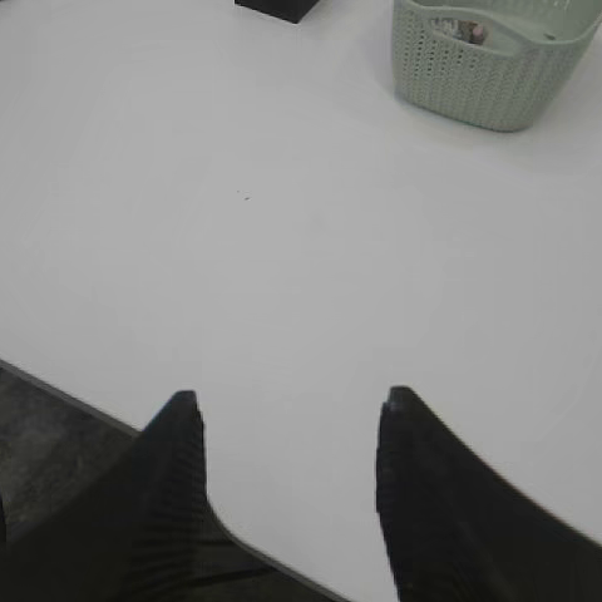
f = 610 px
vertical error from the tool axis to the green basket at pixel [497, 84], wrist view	Up 1.2 centimetres
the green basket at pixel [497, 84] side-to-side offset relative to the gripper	Right 16.5 centimetres
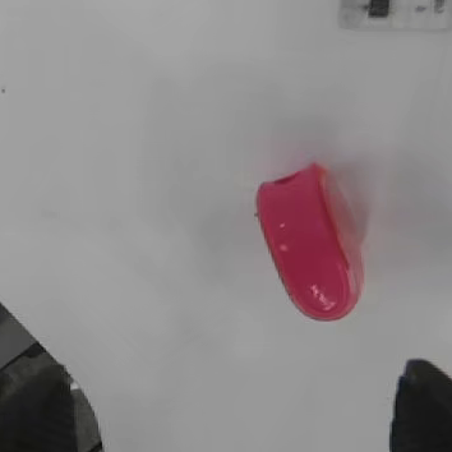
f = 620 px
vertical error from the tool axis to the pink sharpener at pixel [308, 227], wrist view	Up 1.2 centimetres
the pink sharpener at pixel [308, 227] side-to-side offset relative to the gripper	Right 2.1 centimetres
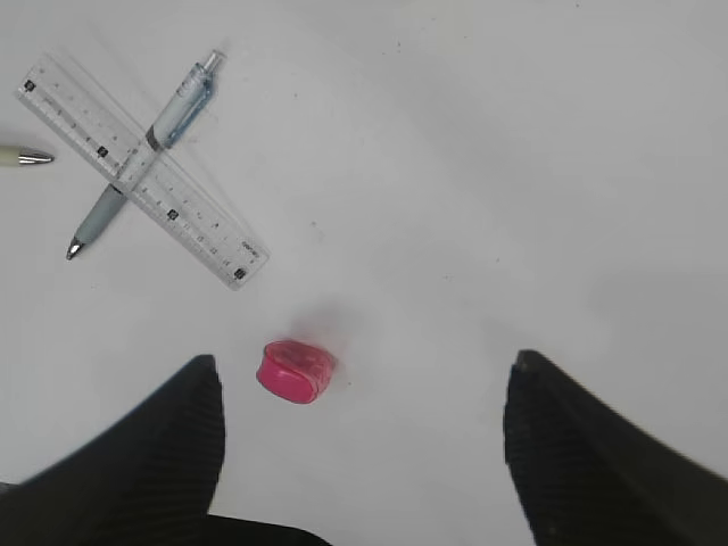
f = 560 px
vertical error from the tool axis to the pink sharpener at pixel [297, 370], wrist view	Down 10.8 centimetres
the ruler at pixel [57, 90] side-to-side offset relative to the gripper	Left 16.0 centimetres
